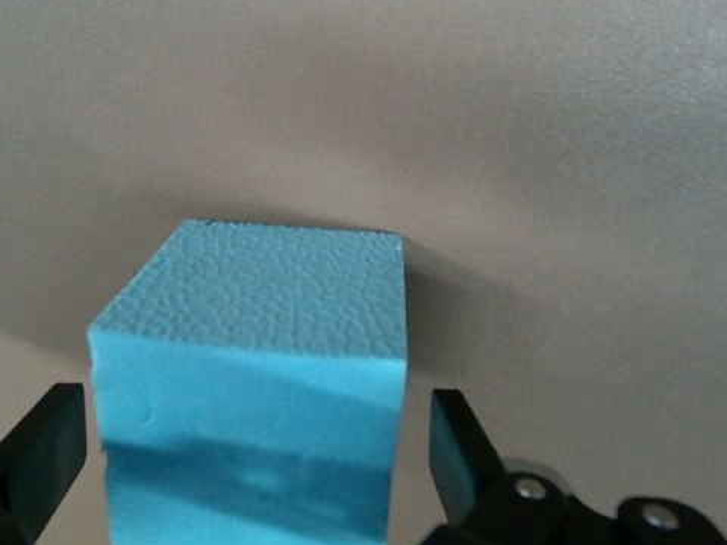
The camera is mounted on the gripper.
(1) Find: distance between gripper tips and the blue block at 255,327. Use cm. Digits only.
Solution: 6.4
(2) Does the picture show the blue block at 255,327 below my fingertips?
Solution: no
